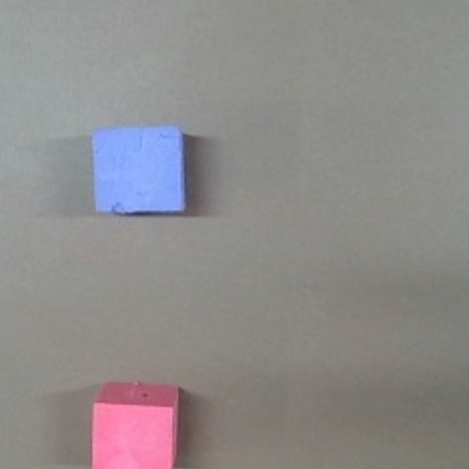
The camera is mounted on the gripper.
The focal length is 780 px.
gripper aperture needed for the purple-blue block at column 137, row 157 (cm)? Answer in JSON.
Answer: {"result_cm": 6.2}
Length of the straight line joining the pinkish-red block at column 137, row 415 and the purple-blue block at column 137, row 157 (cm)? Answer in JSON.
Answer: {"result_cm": 18.7}
